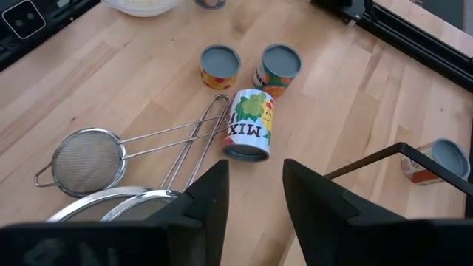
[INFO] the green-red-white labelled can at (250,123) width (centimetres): 5.9
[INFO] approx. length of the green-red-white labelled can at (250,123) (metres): 0.103
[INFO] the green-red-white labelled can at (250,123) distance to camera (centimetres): 30.7
